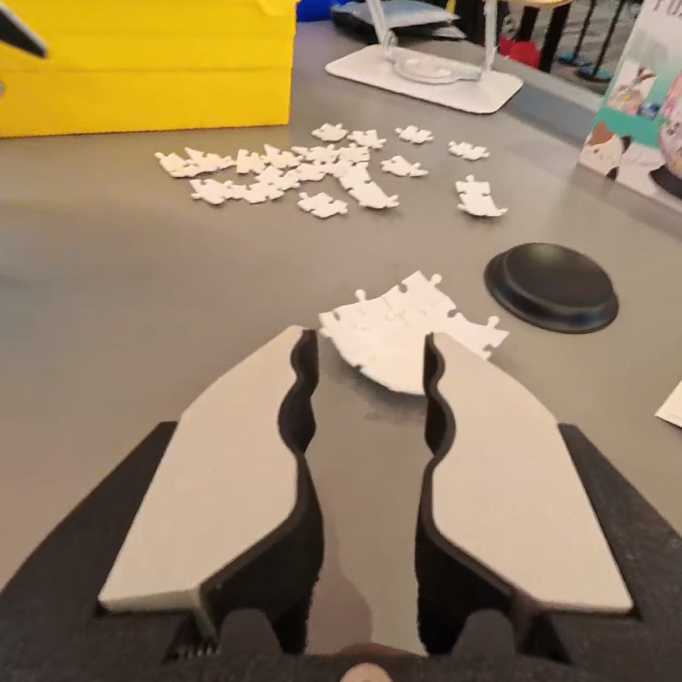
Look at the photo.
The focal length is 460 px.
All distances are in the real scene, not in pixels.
Distance, the point at (333, 440) to the point at (111, 6)? Round it. Reply in plain English.
Answer:
Close to 37 centimeters.
Please report the distance between the lens and the point at (333, 440). Round it. Reply in plain English.
Answer:
22 centimeters.
Estimate how far from the lens the point at (157, 115) is. Round it. Reply in plain English.
Answer:
Approximately 44 centimeters.
Does the point at (521, 566) or the point at (318, 7) sit farther from the camera? Reply in plain English.
Answer:
It's the point at (318, 7).
